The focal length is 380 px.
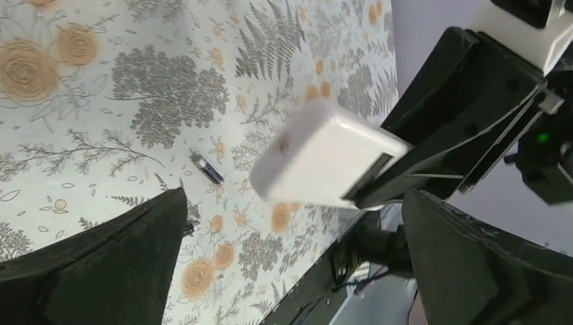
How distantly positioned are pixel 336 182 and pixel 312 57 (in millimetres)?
385

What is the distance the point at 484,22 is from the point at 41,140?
0.30m

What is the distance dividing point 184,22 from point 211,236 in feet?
0.70

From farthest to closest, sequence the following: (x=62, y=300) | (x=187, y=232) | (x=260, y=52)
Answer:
(x=260, y=52)
(x=187, y=232)
(x=62, y=300)

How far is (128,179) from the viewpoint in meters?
0.32

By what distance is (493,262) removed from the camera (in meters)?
0.08

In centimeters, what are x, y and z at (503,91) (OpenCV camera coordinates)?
(12.3, -4.0, 21.0)

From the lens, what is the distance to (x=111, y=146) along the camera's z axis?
1.011ft

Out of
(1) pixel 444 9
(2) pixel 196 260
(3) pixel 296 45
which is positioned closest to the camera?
(2) pixel 196 260

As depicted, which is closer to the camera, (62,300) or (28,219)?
(62,300)

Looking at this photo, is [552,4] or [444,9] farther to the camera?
[444,9]

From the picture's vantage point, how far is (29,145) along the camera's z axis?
261 mm

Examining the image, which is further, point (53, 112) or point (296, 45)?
point (296, 45)

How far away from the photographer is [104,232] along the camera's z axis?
0.10m

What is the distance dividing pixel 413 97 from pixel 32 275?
0.22 m

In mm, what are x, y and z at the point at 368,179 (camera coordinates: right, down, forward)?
(48, 10, 220)

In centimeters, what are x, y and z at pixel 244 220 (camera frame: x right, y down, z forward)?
(-4.8, 6.7, 44.6)

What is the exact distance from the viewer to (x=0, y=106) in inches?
9.67

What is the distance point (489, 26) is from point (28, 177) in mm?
315

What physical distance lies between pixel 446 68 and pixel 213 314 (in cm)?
33.6

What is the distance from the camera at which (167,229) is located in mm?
133

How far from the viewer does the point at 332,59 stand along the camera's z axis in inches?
23.59

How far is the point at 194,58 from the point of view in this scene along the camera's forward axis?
14.64 inches
